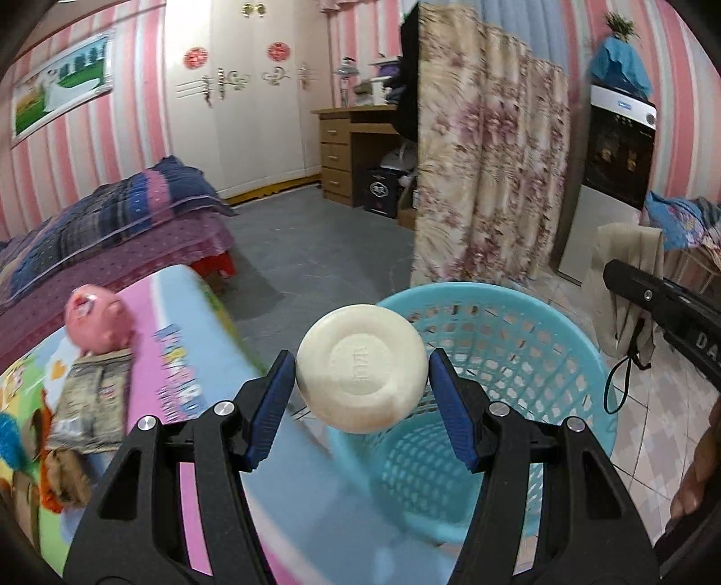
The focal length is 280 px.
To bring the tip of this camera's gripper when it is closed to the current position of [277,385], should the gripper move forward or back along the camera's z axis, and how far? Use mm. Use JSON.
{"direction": "back", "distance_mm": 41}

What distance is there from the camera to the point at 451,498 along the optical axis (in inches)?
10.95

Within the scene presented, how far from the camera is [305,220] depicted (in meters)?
1.82

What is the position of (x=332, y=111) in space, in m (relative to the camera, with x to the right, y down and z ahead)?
(-0.197, -1.218, 1.659)

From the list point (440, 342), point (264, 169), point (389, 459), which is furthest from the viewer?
point (264, 169)

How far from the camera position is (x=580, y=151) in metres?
0.90

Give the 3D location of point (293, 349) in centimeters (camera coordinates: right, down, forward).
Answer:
(-22.4, 21.3, 89.7)

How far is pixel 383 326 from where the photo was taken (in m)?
0.12

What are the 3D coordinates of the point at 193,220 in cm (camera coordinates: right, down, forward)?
(-59.1, -23.3, 84.3)

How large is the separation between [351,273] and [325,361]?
115.4 cm

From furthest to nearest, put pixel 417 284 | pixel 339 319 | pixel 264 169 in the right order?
pixel 264 169 > pixel 417 284 > pixel 339 319

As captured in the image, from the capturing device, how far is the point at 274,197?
2313mm

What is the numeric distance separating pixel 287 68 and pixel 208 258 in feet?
6.83

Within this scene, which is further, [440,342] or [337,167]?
[337,167]

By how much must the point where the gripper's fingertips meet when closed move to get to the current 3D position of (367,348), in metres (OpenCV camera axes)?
(0.003, -0.008, -0.016)

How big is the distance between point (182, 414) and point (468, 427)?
0.699 ft

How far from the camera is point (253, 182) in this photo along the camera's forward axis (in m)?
2.23

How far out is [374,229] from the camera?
65.19 inches

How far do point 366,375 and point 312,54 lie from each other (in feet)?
9.60

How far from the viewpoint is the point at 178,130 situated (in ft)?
5.18

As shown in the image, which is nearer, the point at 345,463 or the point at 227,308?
the point at 345,463

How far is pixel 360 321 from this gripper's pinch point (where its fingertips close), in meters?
0.02

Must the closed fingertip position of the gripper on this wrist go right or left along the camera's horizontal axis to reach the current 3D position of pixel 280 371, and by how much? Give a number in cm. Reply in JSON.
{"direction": "left", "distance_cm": 2.9}

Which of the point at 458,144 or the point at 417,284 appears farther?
the point at 417,284

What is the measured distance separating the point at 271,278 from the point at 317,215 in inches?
31.06

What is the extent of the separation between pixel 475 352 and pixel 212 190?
1014 mm

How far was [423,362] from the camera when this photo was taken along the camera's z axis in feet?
0.36
